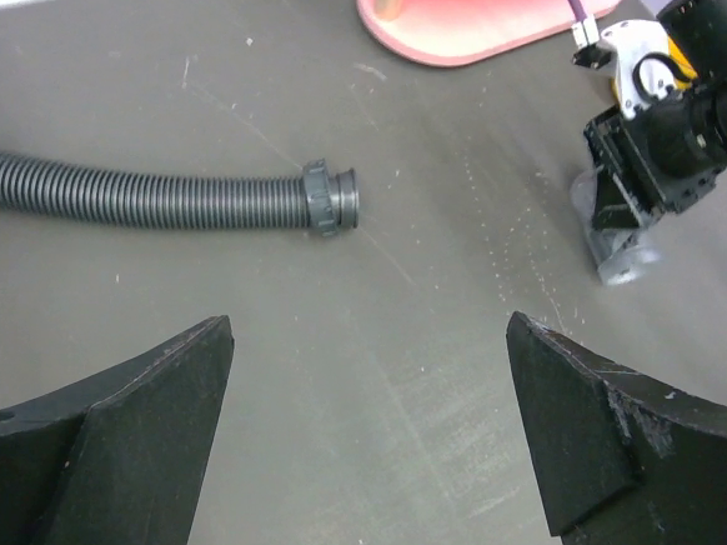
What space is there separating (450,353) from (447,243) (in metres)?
0.11

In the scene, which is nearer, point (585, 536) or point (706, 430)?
point (706, 430)

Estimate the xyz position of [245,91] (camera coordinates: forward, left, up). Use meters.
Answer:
(0.504, 0.123, 0.188)

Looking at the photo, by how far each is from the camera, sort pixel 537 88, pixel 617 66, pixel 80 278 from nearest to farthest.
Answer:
pixel 617 66, pixel 80 278, pixel 537 88

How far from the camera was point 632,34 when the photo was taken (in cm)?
36.3

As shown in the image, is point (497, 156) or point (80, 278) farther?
point (497, 156)

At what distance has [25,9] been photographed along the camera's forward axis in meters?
0.50

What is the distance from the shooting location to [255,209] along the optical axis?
0.42 meters

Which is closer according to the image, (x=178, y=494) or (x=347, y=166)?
(x=178, y=494)

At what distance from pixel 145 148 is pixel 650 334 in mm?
523

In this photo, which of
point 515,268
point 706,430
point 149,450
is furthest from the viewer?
point 515,268

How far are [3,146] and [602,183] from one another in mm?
536

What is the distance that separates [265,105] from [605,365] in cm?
46.8

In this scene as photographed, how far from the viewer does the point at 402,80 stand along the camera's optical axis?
1.791ft

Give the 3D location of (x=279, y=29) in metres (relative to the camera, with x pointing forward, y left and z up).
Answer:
(0.544, 0.095, 0.275)

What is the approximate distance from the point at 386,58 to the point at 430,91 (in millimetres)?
65

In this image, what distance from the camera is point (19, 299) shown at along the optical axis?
1.279ft

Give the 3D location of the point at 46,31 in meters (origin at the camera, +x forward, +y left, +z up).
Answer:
(0.491, 0.324, 0.246)

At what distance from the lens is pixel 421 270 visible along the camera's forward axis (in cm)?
46.1

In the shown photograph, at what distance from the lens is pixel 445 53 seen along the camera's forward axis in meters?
0.54

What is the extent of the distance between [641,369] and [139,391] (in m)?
0.49

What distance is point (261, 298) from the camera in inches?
16.74

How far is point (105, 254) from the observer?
1.364 ft
